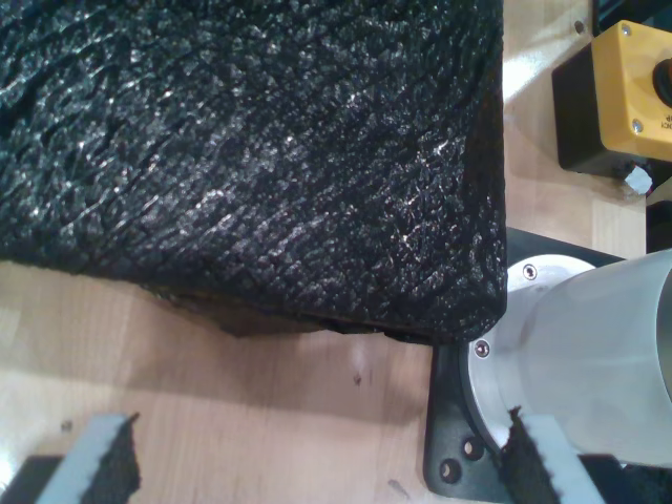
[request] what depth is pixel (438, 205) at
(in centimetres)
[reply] ~24.0 centimetres
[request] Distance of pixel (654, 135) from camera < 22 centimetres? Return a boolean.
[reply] false
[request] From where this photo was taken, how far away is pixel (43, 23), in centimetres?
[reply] ~20.3 centimetres
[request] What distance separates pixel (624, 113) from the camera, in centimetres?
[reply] ~34.4 centimetres
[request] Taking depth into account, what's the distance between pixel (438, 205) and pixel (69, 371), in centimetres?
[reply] ~16.9 centimetres
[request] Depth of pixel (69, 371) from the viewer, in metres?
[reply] ~0.273 metres
